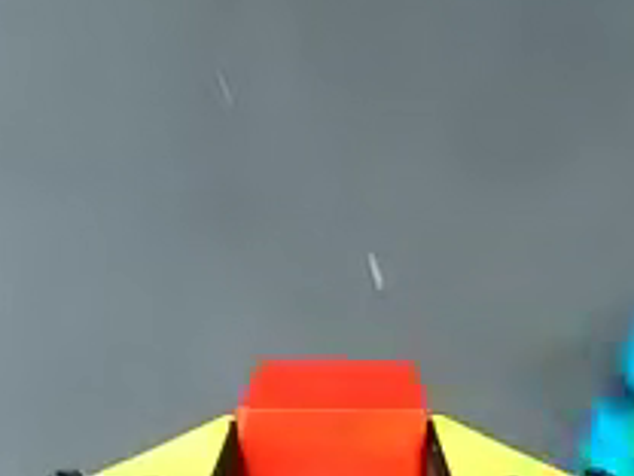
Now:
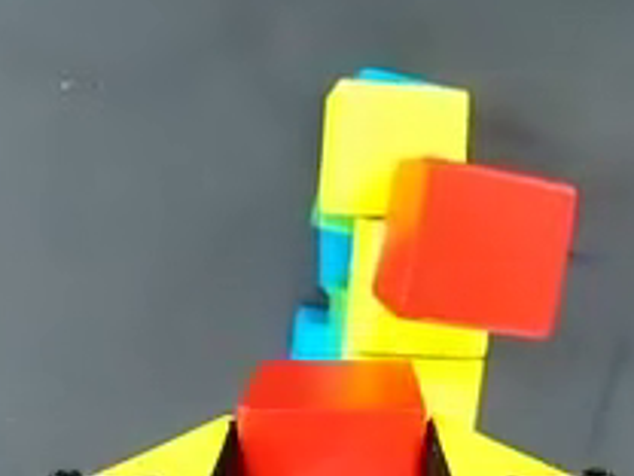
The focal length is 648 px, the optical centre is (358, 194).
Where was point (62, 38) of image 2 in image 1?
[377, 212]
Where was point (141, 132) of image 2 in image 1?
[457, 341]
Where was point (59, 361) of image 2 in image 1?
out of view
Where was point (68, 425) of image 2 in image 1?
out of view
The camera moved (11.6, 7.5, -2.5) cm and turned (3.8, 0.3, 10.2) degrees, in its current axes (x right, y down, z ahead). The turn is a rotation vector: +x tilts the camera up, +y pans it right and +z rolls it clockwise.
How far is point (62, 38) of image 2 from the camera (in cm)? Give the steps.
Same point in image 1: (377, 212)
Lens distortion: too large to triangulate
Depth ≈ 21.6 cm
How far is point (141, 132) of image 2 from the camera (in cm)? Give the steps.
Same point in image 1: (457, 341)
Lens distortion: too large to triangulate
Depth ≈ 22.0 cm
